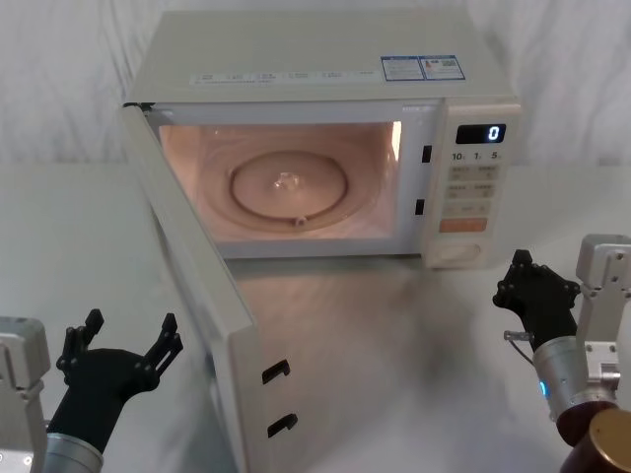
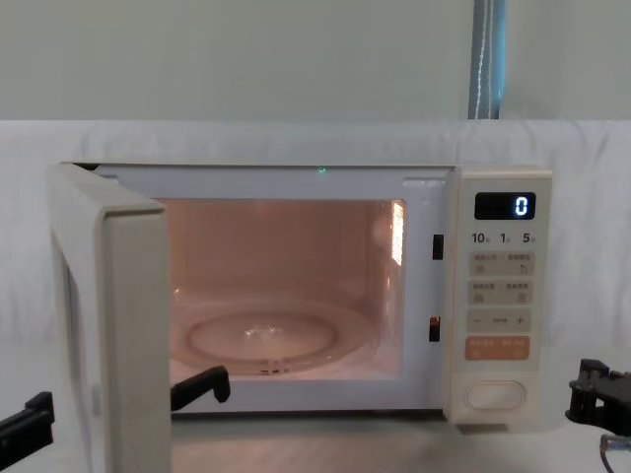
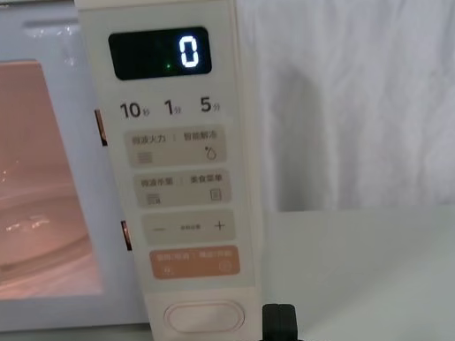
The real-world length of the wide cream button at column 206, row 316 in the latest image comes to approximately 2.2 inches.
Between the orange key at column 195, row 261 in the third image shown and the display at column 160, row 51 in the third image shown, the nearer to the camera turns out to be the display.
